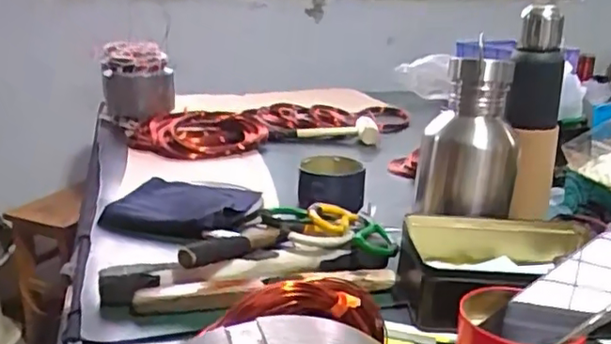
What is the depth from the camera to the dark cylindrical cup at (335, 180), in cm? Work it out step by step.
Edge pixels: (297, 184), (365, 184)
True span parallel to the image plane ≈ 9.8 cm
Span in pixels = 365 − 297 = 68 px
Focal length ≈ 610 px
Depth = focal length × true span ÷ span in pixels = 610 × 9.8 ÷ 68 = 87.9 cm
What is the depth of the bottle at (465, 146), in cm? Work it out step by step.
Edge pixels: (476, 59), (465, 216)
True span parallel to the image plane ≈ 20.2 cm
Span in pixels = √((476 − 465)² + (216 − 59)²) = 157 px
Depth = focal length × true span ÷ span in pixels = 610 × 20.2 ÷ 157 = 78.5 cm
